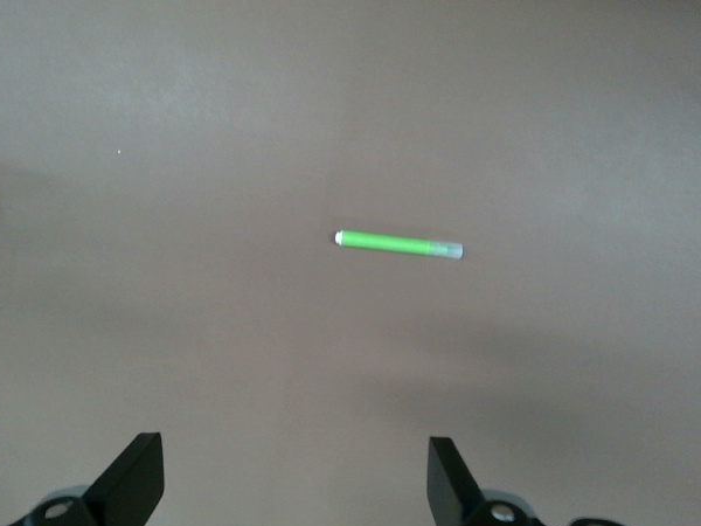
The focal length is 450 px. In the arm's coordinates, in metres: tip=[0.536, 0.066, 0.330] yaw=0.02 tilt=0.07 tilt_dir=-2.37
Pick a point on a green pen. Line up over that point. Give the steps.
Green pen: at (346, 239)
Where the gripper would land: (332, 287)
Error right in the picture ≈ 0.016 m
Error up in the picture ≈ 0.053 m
Picture right, in the arm's axes = (cos(yaw), sin(yaw)) = (cos(0.02), sin(0.02)) = (1.000, 0.020)
Picture up, in the arm's axes = (-sin(yaw), cos(yaw)) = (-0.020, 1.000)
Move = error right * picture right + error up * picture up = 0.016 * (1.000, 0.020) + 0.053 * (-0.020, 1.000) = (0.015, 0.053) m
Target = tip + move = (0.536, 0.066) + (0.015, 0.053) = (0.551, 0.119) m
Length of the move = sqrt(0.015^2 + 0.053^2) = 0.055 m
Lined up before moving (within 0.02 m)? 0.055 >= 0.02, so no
